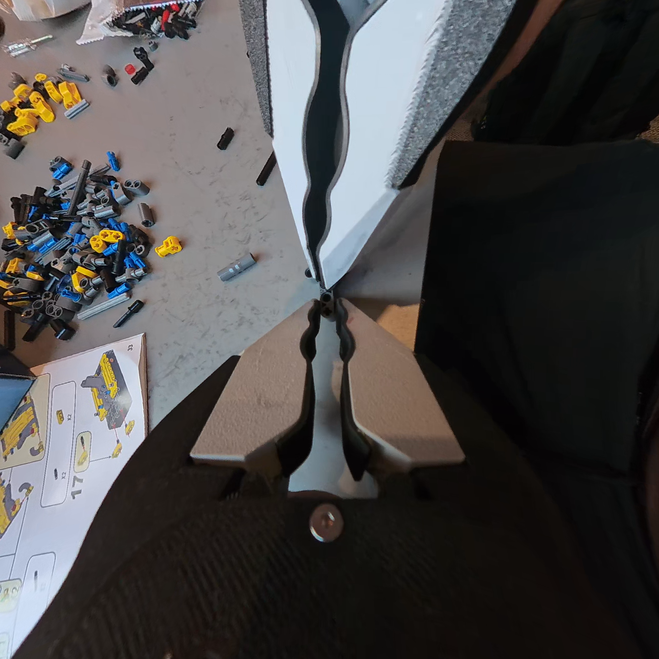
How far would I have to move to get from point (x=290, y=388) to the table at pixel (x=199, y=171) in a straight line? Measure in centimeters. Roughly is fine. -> 20
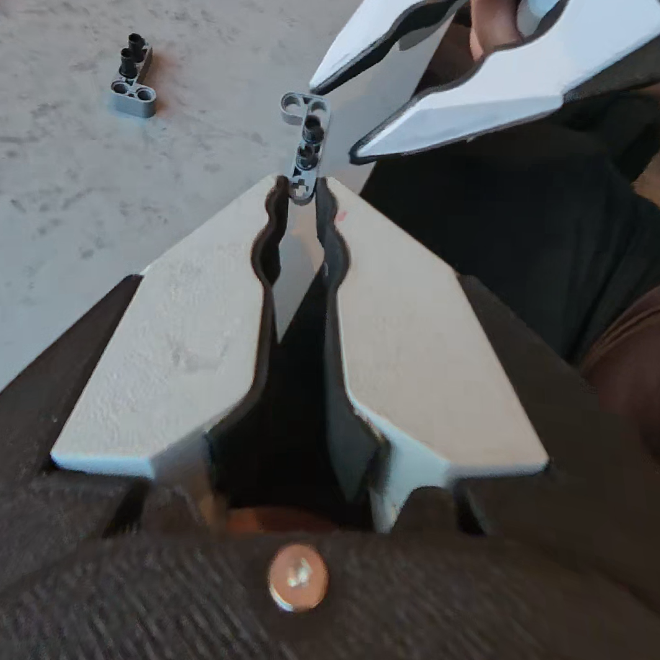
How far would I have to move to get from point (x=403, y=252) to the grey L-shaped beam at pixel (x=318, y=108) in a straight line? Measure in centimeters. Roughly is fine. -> 6
